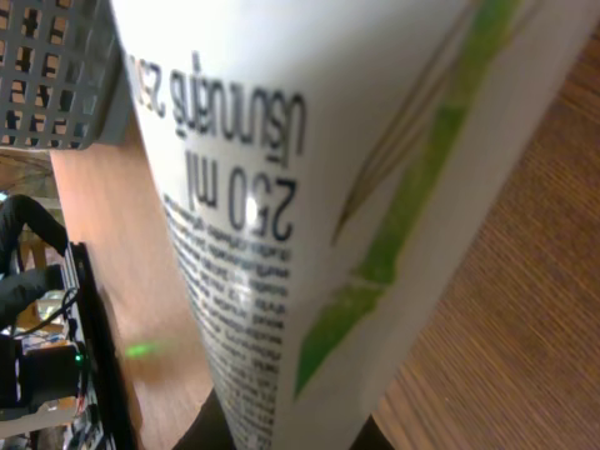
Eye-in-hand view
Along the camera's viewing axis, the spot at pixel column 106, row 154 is 0.565 m out.
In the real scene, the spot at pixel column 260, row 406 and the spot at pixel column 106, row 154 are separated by 0.579 m, point to point.
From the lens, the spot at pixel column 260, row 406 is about 0.070 m away.
